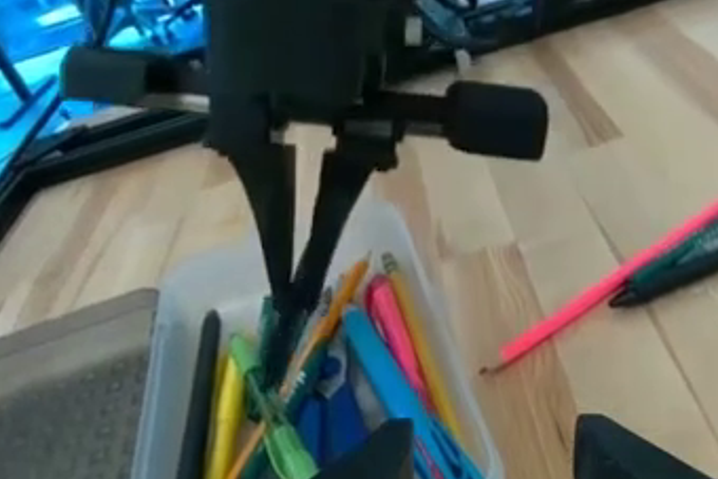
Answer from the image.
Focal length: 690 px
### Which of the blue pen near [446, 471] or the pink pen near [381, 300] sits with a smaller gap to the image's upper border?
the pink pen

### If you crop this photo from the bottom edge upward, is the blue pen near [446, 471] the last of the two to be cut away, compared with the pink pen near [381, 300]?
no

